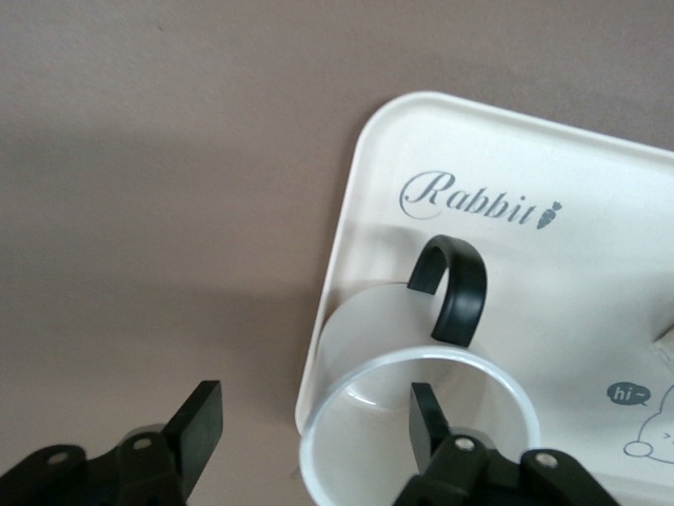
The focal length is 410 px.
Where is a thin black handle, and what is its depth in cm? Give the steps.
Location: (443, 253)
Endpoints: (434, 338), (460, 240)
Size in pixels = √((460 - 434)² + (338 - 240)²) = 101 px
Actual size ≈ 4.3 cm
Distance = focal length · actual size / size in pixels = 410 · 4.3 / 101 = 17.5 cm
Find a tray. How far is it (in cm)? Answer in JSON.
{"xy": [565, 208], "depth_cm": 21.9}
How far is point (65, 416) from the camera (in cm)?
26.0
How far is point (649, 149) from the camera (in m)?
0.207
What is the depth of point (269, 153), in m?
0.215
